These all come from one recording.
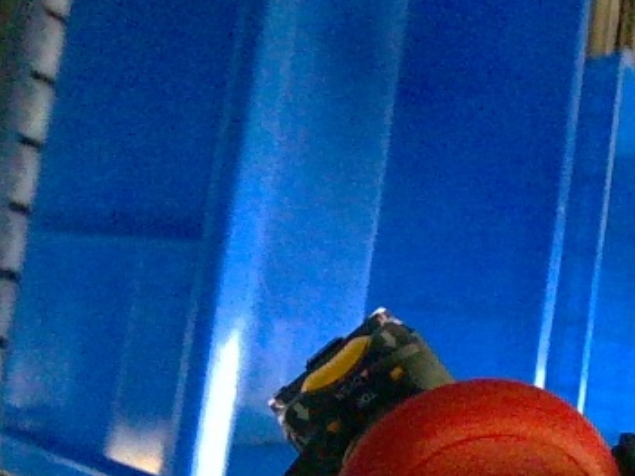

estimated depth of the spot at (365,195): 60.2 centimeters
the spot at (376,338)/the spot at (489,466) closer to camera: The spot at (489,466)
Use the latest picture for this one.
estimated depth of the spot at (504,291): 54.7 centimeters
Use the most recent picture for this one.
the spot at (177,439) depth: 25.4 centimeters
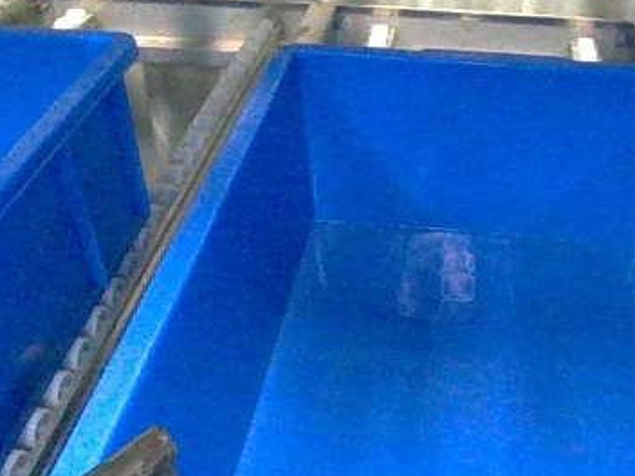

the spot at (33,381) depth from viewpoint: 51.5 centimeters
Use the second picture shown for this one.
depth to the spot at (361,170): 67.9 centimeters
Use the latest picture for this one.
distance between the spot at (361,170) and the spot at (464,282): 14.2 centimeters
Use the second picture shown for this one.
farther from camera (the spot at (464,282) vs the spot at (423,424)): The spot at (464,282)
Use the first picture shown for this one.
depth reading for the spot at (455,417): 7.8 centimeters
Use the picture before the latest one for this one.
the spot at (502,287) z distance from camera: 54.9 centimeters
